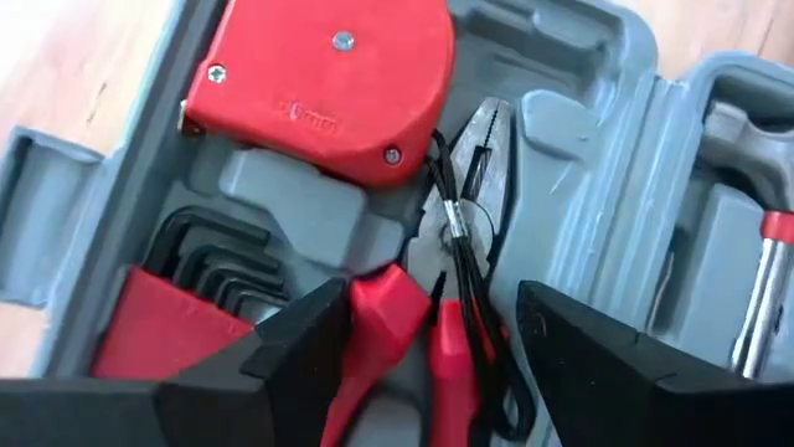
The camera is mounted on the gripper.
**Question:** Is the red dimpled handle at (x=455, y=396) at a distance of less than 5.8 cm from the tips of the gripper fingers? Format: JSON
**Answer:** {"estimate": true}

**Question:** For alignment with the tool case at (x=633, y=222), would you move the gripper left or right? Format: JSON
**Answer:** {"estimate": "right"}

